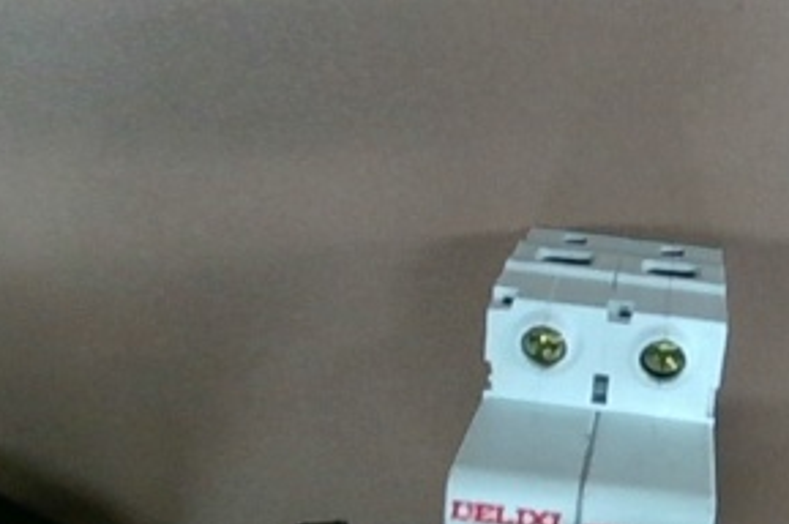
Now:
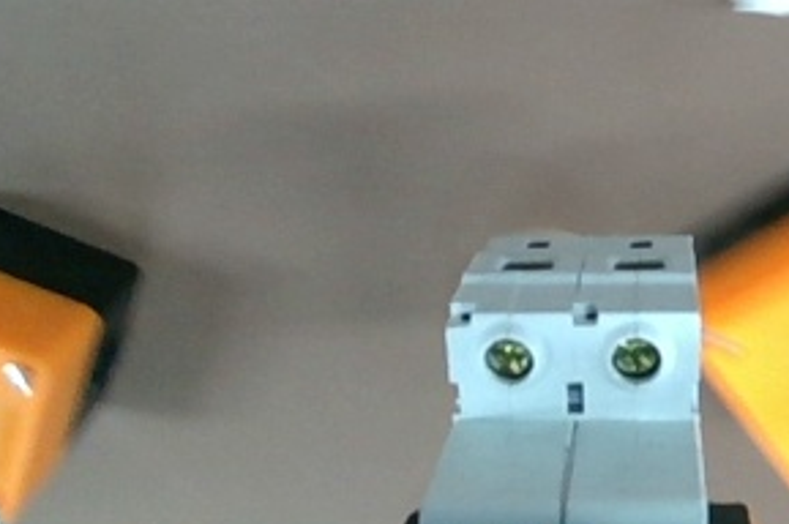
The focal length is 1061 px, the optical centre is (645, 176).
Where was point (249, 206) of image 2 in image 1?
[367, 495]
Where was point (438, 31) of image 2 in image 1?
[755, 222]
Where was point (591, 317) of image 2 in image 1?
moved
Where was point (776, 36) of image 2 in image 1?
out of view
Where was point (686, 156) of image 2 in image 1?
out of view
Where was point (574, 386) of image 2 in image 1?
moved
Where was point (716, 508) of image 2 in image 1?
on the gripper
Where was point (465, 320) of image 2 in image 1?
moved
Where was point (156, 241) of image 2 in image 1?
out of view
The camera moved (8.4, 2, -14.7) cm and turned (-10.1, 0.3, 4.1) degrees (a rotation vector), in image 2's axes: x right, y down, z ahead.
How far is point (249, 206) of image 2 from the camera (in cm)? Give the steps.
In image 1: (367, 495)
Lens distortion: small
Without the rotation = (367, 495) rotated by (10.1, -0.3, -4.1) degrees = (388, 318)
Shift in x = 388 − 249 = 139 px
Pixels from centre = 388 − 645 = -257 px
Depth = (focal length × move right − pixels from centre × move ahead) / shift = (1061 × 8.4 − (-257) × (-14.7)) / 139 = (8912.4 − 3777.9) / 139 = 5134.5 / 139 = 36.9 cm
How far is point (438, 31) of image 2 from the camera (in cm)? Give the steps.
In image 1: (755, 222)
Lens distortion: small
Without the rotation = (755, 222) rotated by (10.1, -0.3, -4.1) degrees = (747, 26)
Shift in x = 747 − 438 = 309 px
Pixels from centre = 747 − 645 = 102 px
Depth = (focal length × move right − pixels from centre × move ahead) / shift = (1061 × 8.4 − 102 × (-14.7)) / 309 = (8912.4 − (-1499.4)) / 309 = 10411.8 / 309 = 33.7 cm
